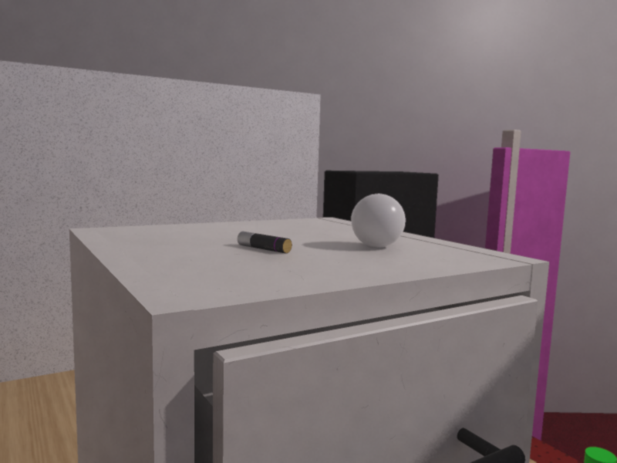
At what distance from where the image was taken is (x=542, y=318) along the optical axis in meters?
0.346

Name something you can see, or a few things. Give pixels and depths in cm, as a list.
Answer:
- ball [378,221]: 35.8 cm

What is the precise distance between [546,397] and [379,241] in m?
2.638

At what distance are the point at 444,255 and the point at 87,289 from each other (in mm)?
249

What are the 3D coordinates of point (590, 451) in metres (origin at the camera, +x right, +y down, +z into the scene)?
(0.315, 0.246, 0.568)

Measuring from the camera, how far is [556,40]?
233.2 cm

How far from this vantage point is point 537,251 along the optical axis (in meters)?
2.094

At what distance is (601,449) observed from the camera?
0.573 metres

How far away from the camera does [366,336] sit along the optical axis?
250mm

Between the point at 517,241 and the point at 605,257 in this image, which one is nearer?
the point at 517,241

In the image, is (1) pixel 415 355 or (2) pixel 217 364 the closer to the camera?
(2) pixel 217 364

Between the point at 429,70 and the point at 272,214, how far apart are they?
1.507 metres

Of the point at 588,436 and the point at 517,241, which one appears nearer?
the point at 517,241

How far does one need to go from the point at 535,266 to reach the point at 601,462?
35.5 centimetres

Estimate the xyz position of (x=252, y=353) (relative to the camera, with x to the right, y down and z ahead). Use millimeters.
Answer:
(-24, 52, 220)

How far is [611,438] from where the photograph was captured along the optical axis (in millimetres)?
2359

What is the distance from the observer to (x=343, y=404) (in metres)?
0.248

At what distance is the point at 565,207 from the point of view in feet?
8.021
